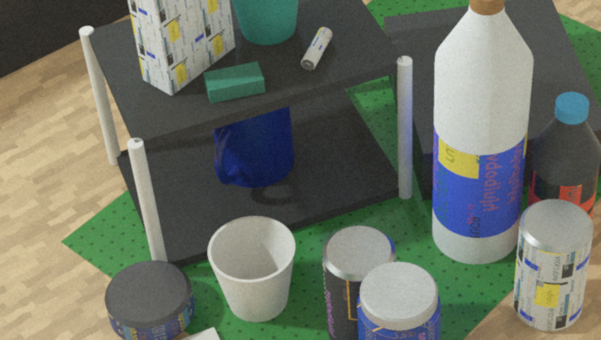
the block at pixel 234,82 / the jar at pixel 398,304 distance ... 0.27 m
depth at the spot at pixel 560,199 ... 1.24 m
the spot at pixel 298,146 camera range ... 1.43 m
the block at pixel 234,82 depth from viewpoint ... 1.22 m
